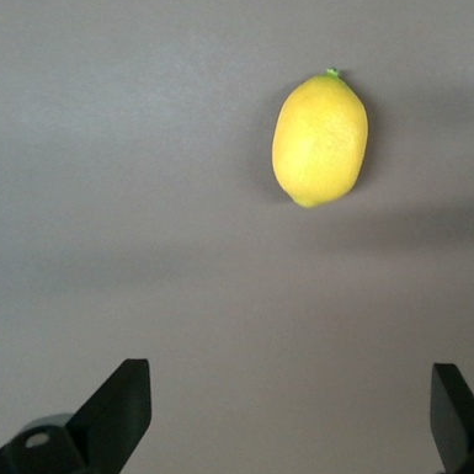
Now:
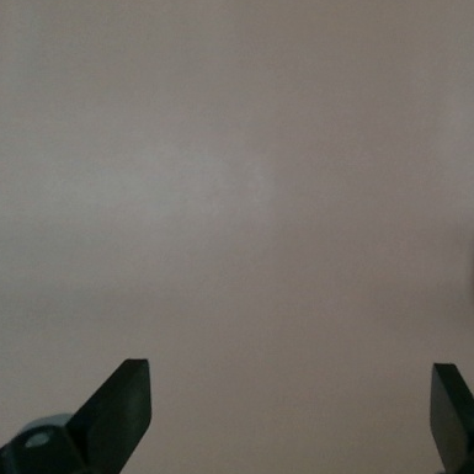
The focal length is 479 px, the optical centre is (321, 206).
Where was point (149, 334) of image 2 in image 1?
[214, 321]
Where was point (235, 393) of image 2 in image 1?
[344, 386]
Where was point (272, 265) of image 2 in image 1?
[385, 211]
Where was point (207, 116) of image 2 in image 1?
out of view
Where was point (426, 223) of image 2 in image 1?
out of view
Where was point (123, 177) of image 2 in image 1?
[143, 98]
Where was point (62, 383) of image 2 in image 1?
hidden
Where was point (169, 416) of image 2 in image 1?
[255, 422]
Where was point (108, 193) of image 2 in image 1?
[124, 125]
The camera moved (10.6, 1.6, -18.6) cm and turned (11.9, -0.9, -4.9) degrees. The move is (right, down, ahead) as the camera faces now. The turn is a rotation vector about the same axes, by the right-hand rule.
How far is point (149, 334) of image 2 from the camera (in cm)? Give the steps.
Match in image 1: (214, 321)
Lens distortion: small
Corrected for the turn = (214, 321) rotated by (-11.9, 0.9, 4.9) degrees = (200, 422)
Shift in y = 422 − 334 = 88 px
Pixels from centre = 422 − 206 = 216 px
Depth = (focal length × move down − pixels from centre × move ahead) / shift = (479 × 1.6 − 216 × (-18.6)) / 88 = (766.4 − (-4017.6)) / 88 = 4784 / 88 = 54.4 cm
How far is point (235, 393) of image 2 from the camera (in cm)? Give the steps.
Match in image 1: (344, 386)
Lens distortion: small
Corrected for the turn = (344, 386) rotated by (-11.9, 0.9, 4.9) degrees = (333, 513)
Shift in y = 513 − 393 = 120 px
Pixels from centre = 513 − 206 = 307 px
Depth = (focal length × move down − pixels from centre × move ahead) / shift = (479 × 1.6 − 307 × (-18.6)) / 120 = (766.4 − (-5710.2)) / 120 = 6476.6 / 120 = 54.0 cm
